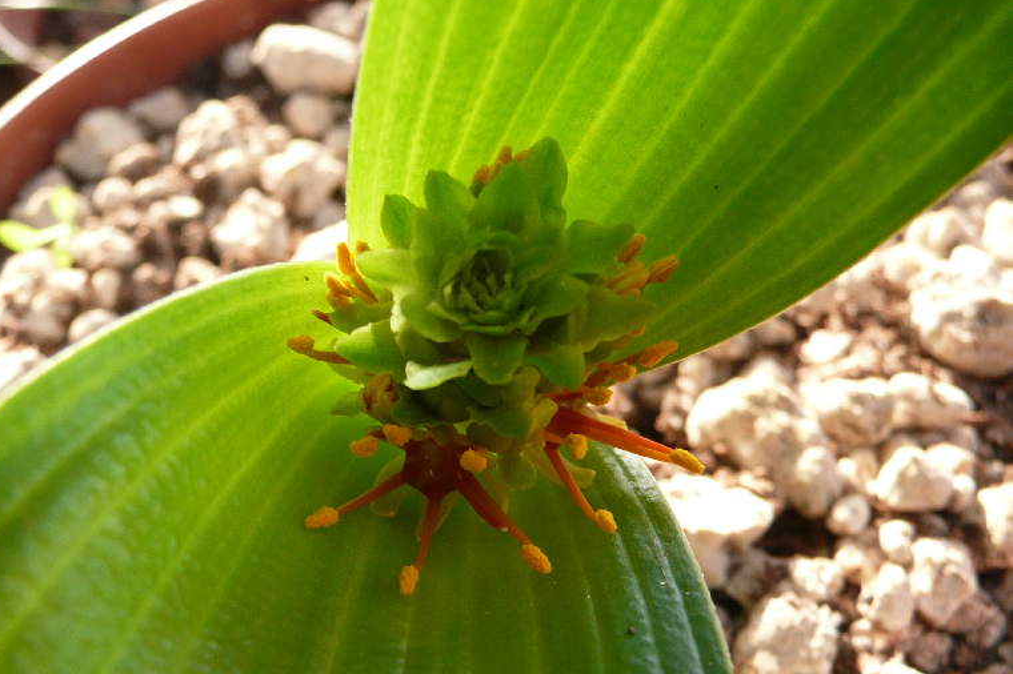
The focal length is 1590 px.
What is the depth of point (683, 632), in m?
0.15
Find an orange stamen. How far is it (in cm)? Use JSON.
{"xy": [608, 434], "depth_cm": 15.2}
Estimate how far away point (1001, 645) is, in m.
0.19
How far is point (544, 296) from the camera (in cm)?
14.4
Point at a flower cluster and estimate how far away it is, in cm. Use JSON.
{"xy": [488, 342], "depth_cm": 14.3}
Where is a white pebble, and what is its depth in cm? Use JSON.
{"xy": [789, 661], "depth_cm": 18.5}
